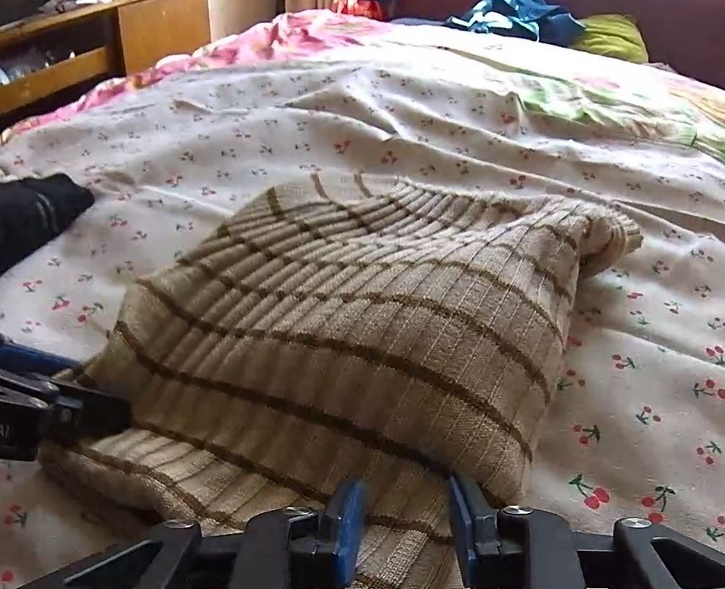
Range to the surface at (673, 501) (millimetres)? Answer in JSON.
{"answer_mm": 180}
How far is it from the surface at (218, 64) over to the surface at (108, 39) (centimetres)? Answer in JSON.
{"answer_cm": 64.8}
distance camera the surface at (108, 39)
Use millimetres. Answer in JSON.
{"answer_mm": 1260}
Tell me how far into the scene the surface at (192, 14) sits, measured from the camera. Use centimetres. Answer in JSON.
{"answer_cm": 141.9}
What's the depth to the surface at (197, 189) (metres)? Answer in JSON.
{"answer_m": 0.418}
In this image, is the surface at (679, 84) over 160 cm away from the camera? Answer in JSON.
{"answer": false}
